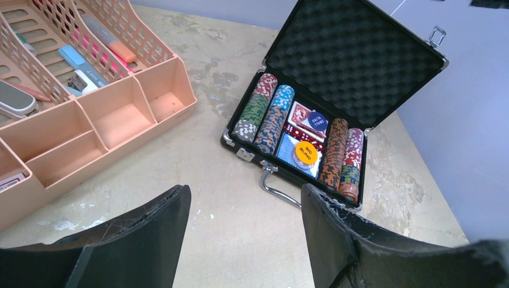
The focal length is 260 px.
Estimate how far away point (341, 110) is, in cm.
59.0
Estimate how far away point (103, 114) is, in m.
0.373
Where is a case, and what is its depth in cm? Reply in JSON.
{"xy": [354, 62], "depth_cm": 51.6}
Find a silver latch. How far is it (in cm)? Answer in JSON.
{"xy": [435, 43], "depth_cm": 46.1}
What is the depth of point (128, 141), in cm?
36.2
